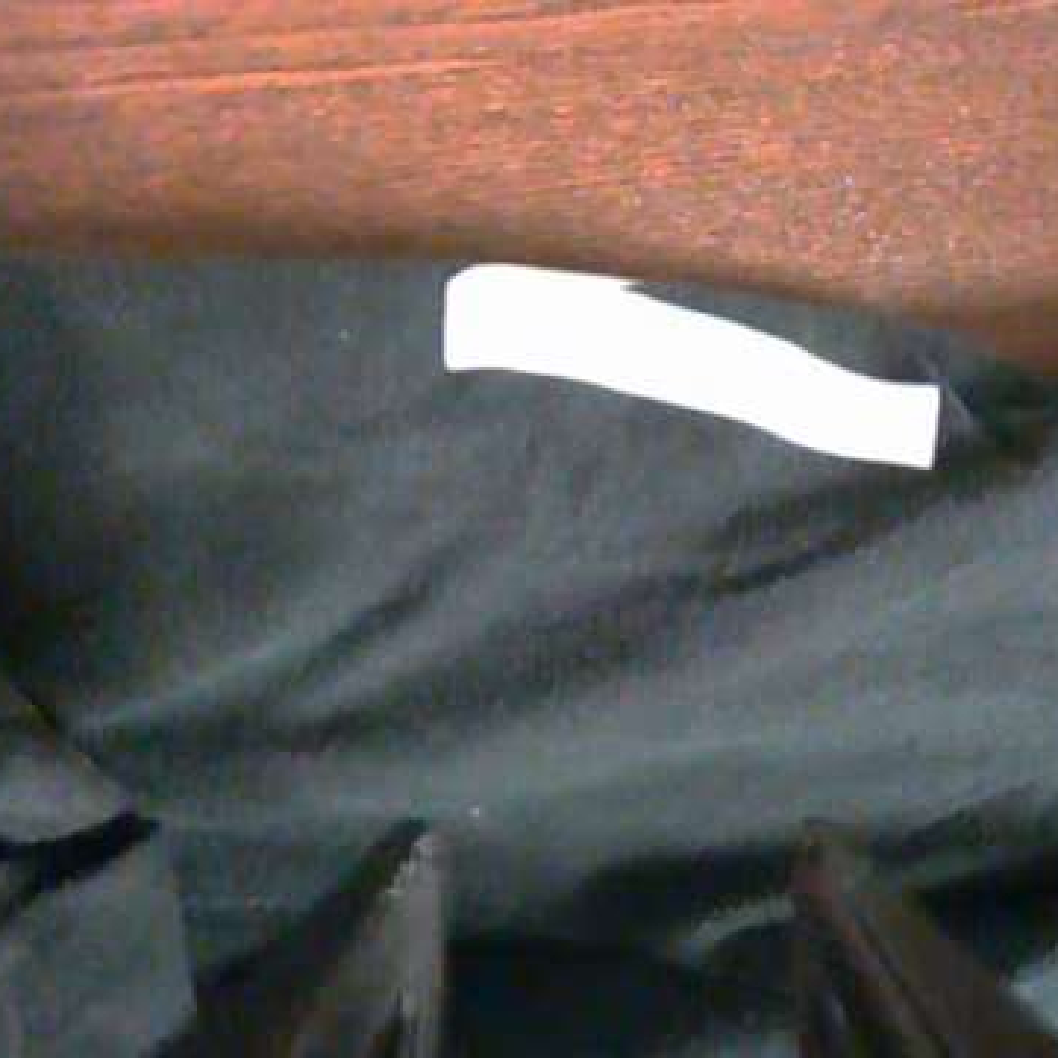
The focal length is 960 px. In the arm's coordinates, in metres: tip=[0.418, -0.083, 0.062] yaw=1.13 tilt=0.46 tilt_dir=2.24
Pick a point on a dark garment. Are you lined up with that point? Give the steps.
Dark garment: at (180, 589)
Going straight down, the gripper lands at: (530, 710)
Gap right in the picture ≈ -0.055 m
Gap up in the picture ≈ 0.021 m
Picture right, in the arm's axes = (cos(yaw), sin(yaw)) = (cos(1.13), sin(1.13)) = (0.427, 0.904)
Picture up, in the arm's axes = (-sin(yaw), cos(yaw)) = (-0.904, 0.427)
Move = gap right * picture right + gap up * picture up = -0.055 * (0.427, 0.904) + 0.021 * (-0.904, 0.427) = (-0.042, -0.041) m
Goal = tip + move = (0.418, -0.083) + (-0.042, -0.041) = (0.376, -0.124) m
Distance to move = sqrt((-0.042)^2 + (-0.041)^2) = 0.059 m
Lined up (within 0.02 m)? 0.059 >= 0.02, so no
